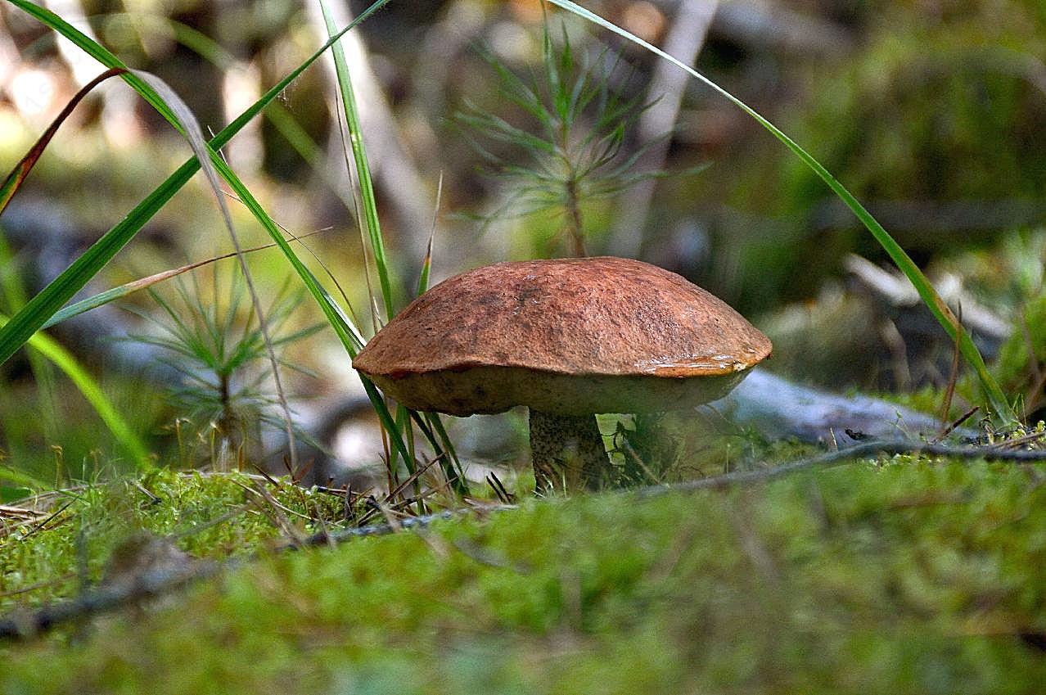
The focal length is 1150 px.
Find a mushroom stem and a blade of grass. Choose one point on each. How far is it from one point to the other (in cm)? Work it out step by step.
Mushroom stem: at (567, 453), depth ~ 31.2 cm
Blade of grass: at (143, 284), depth ~ 30.1 cm
Offset in the image plane ~ 12.0 cm
Depth offset = 31.2 - 30.1 = 1.1 cm
Total distance = sqrt(offset in the image plane**2 + depth offset**2) = sqrt(12.0**2 + 1.1**2) = 12.1 cm
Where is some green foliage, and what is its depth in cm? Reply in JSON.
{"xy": [557, 137], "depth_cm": 39.8}
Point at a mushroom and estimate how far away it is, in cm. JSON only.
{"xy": [563, 350], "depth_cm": 27.2}
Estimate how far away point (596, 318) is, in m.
0.278
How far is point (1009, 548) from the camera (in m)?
0.208
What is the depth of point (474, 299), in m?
0.287
